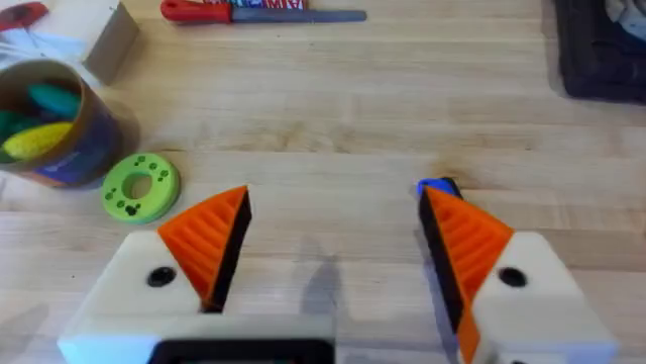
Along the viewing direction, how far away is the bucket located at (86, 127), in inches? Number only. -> 16.1
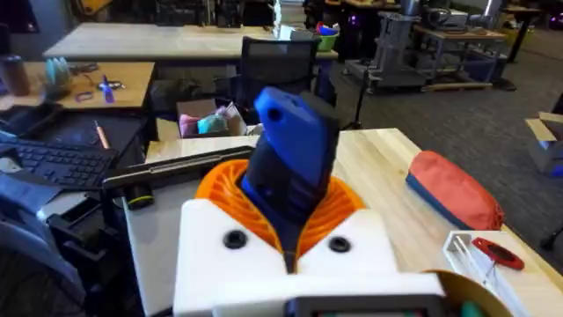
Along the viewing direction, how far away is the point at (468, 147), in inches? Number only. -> 117.7
